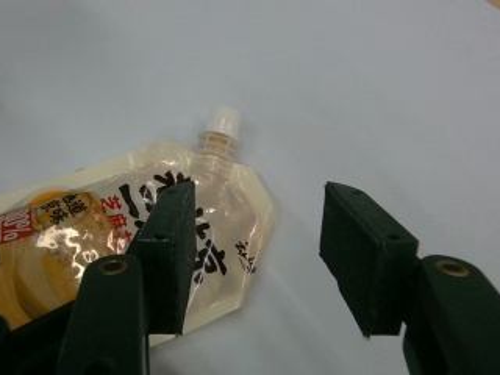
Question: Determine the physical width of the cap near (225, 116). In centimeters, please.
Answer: 1.5 centimeters

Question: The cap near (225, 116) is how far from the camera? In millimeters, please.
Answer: 175 millimeters

